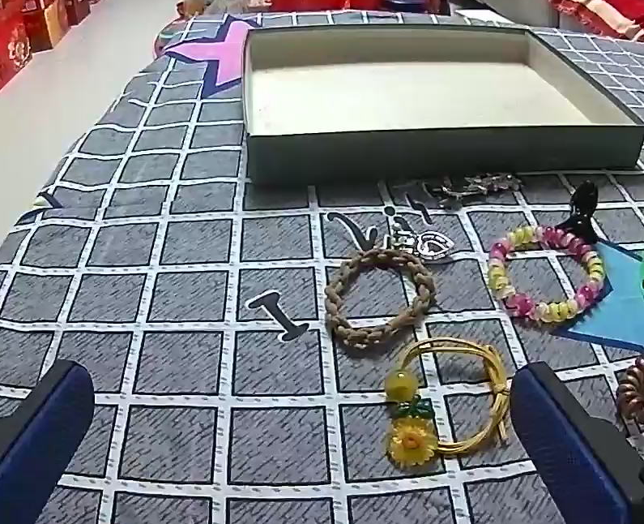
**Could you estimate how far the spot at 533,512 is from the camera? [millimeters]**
157 mm

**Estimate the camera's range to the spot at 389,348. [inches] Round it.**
8 in

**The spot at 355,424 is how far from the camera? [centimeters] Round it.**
19 cm

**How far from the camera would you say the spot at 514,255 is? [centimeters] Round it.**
26 cm

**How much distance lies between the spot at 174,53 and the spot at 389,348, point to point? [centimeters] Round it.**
40 cm

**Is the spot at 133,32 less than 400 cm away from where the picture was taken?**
yep

